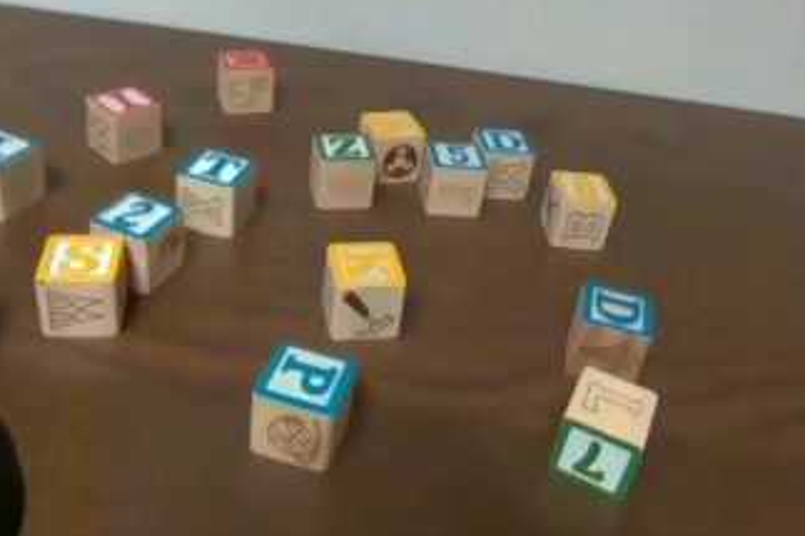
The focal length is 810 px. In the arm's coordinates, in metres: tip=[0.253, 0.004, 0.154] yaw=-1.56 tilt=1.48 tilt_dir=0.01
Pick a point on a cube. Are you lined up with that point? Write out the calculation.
Cube: at (310, 375)
Going straight down, the gripper lands: below the picture
Offset right in the picture ~ -0.026 m
Offset up in the picture ~ 0.152 m
Picture right, in the arm's axes = (cos(yaw), sin(yaw)) = (cos(-1.56), sin(-1.56)) = (0.011, -1.000)
Picture up, in the arm's axes = (-sin(yaw), cos(yaw)) = (1.000, 0.011)
Move = offset right * picture right + offset up * picture up = -0.026 * (0.011, -1.000) + 0.152 * (1.000, 0.011) = (0.152, 0.028) m
Target = tip + move = (0.253, 0.004) + (0.152, 0.028) = (0.405, 0.032) m
Length of the move = sqrt(0.152**2 + 0.028**2) = 0.155 m
Lined up (within 0.02 m)? 0.155 >= 0.02, so no
